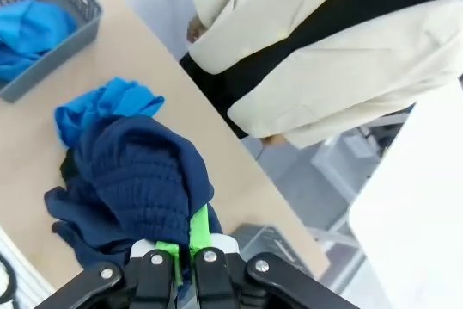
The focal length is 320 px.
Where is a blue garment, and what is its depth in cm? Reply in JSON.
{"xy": [104, 106], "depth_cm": 60.6}
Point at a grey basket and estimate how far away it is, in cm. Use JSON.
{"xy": [83, 3], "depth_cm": 65.8}
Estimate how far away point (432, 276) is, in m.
1.38
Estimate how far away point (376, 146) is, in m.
2.06
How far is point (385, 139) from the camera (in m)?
2.03
